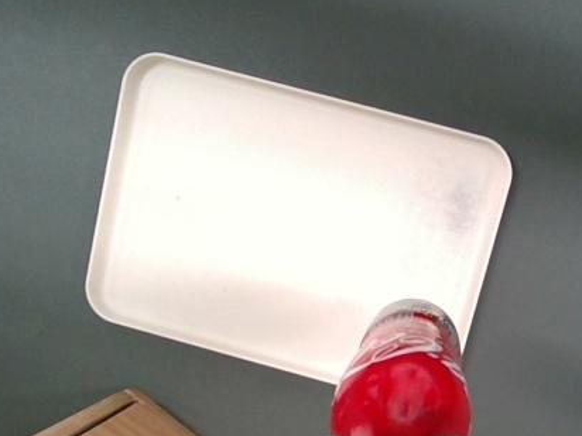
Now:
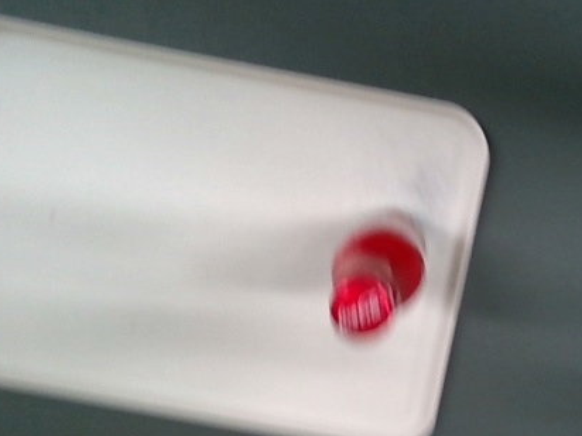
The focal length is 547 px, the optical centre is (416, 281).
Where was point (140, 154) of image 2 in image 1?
[250, 158]
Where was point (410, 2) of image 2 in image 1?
[462, 61]
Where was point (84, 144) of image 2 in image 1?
[209, 147]
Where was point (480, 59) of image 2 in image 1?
[511, 106]
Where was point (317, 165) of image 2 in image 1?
[381, 176]
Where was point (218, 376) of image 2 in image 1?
[286, 334]
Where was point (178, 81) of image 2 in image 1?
[285, 106]
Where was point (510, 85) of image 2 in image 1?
[532, 126]
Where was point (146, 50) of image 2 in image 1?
[265, 82]
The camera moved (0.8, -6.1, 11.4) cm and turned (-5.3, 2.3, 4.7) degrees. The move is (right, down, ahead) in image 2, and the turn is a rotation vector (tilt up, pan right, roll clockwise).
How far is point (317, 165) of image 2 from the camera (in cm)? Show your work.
Same point in image 1: (381, 176)
Lens distortion: small
Corrected for the turn = (381, 176) rotated by (5.3, -2.3, -4.7) degrees = (347, 126)
Disparity in y = 126 - 165 = -39 px
Pixels from centre = 126 - 281 = -155 px
Depth = (focal length · move down - pixels from centre · move ahead) / disparity = (547 · (-6.1) - (-155) · 11.4) / (-39) = (-3336.7 - (-1767)) / (-39) = -1569.7 / (-39) = 40.2 cm
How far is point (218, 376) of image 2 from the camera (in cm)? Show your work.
Same point in image 1: (286, 334)
Lens distortion: small
Corrected for the turn = (286, 334) rotated by (5.3, -2.3, -4.7) degrees = (266, 295)
Disparity in y = 295 - 376 = -81 px
Pixels from centre = 295 - 281 = 14 px
Depth = (focal length · move down - pixels from centre · move ahead) / disparity = (547 · (-6.1) - 14 · 11.4) / (-81) = (-3336.7 - 159.6) / (-81) = -3496.3 / (-81) = 43.2 cm
